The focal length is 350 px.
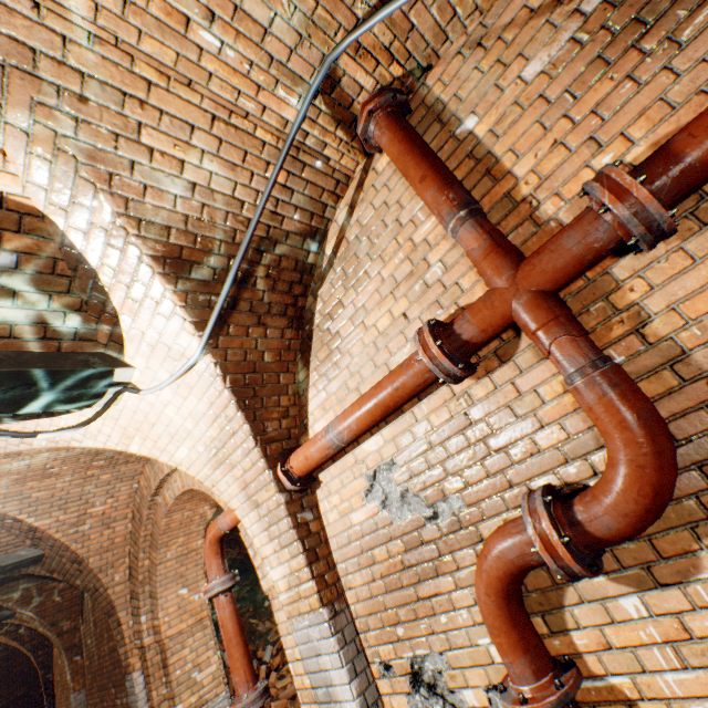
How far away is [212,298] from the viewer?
2404 millimetres

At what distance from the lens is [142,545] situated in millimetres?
5391

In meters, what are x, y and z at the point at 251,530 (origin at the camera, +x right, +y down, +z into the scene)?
(-0.87, 1.49, 3.00)

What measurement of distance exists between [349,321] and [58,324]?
190cm

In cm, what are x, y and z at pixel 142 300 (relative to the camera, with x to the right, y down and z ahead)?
(-135, -34, 225)

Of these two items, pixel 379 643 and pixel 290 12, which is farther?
pixel 379 643

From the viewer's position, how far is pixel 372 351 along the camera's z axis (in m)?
2.49

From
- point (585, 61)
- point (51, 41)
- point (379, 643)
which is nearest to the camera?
point (51, 41)

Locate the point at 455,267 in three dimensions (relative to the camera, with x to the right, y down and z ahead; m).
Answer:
(0.59, -0.51, 2.07)

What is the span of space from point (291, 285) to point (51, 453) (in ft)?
11.8

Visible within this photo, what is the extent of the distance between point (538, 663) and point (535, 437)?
3.29 feet

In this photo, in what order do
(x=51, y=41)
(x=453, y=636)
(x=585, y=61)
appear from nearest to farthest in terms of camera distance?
(x=51, y=41)
(x=585, y=61)
(x=453, y=636)

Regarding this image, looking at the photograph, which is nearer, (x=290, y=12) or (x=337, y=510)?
(x=290, y=12)

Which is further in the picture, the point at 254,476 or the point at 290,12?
the point at 254,476

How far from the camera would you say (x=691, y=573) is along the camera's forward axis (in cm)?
138

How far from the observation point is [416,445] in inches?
88.0

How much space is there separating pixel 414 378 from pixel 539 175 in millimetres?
1219

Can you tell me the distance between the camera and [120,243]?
2.00 m

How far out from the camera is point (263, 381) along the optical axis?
9.18 feet

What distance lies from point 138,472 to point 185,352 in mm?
3989

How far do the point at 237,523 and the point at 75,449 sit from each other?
2.34 metres

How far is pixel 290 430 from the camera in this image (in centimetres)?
295

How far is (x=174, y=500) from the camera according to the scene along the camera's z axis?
4.96 metres
